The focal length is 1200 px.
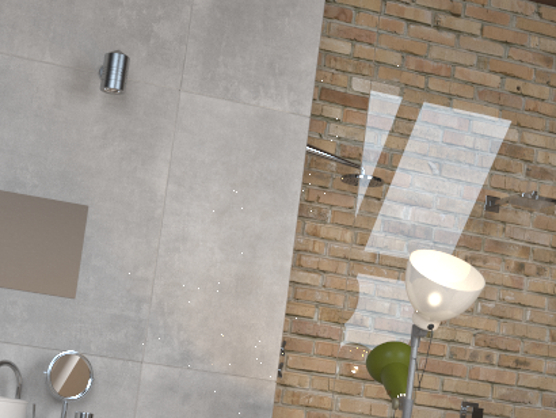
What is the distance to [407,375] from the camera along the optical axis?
4.20m

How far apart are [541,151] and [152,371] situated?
1761mm

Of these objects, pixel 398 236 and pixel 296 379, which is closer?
pixel 398 236

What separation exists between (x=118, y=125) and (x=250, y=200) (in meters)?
0.63

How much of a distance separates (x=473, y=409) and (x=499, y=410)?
0.11m

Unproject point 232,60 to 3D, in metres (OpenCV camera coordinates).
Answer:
(-0.19, -0.62, 5.08)

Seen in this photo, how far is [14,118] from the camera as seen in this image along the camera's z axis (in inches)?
187

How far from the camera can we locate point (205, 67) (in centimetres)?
503

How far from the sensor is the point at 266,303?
16.4 ft

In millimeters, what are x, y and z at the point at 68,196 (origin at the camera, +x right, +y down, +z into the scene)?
(-837, -51, 4775)

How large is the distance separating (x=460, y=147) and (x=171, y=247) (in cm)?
121

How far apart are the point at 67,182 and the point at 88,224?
188 millimetres

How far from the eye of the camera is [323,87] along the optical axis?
18.6ft

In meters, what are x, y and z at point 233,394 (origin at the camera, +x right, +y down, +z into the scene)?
(-0.18, 0.76, 4.90)

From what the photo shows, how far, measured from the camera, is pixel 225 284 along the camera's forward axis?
4.95 metres

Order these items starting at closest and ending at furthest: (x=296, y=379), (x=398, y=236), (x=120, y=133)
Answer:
1. (x=398, y=236)
2. (x=120, y=133)
3. (x=296, y=379)

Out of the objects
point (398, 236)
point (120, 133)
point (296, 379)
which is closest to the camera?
point (398, 236)

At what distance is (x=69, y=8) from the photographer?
16.0 ft

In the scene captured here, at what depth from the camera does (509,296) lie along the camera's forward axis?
4659 millimetres

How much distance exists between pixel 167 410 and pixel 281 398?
2.54ft

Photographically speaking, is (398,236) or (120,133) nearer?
(398,236)

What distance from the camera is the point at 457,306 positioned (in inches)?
154

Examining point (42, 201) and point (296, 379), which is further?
point (296, 379)
